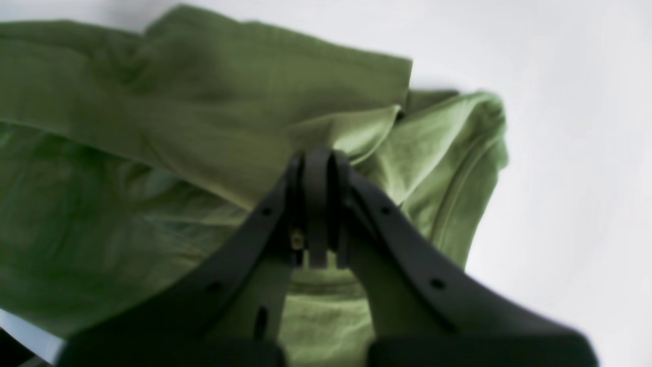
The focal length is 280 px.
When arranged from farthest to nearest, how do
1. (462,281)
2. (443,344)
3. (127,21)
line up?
(127,21) > (462,281) > (443,344)

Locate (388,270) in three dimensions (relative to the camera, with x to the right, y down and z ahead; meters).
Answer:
(0.015, 0.021, 0.069)

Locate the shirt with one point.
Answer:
(153, 128)

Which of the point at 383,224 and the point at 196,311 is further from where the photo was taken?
the point at 383,224

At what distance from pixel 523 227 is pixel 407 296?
9.11 inches

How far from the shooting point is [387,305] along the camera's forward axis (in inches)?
2.91

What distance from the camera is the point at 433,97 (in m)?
0.210

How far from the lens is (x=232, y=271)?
6.2 cm

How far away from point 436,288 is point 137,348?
0.178 ft

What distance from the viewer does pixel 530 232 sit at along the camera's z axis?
23.7 centimetres

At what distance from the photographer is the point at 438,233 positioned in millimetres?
190

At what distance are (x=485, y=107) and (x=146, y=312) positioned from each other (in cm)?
23.2

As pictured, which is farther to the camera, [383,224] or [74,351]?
[383,224]

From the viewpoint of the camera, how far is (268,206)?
0.285 ft

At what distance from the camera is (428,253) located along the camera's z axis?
0.067 m

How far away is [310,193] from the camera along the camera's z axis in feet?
0.303

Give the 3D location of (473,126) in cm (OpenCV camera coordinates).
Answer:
(10.5, -4.1, 20.1)
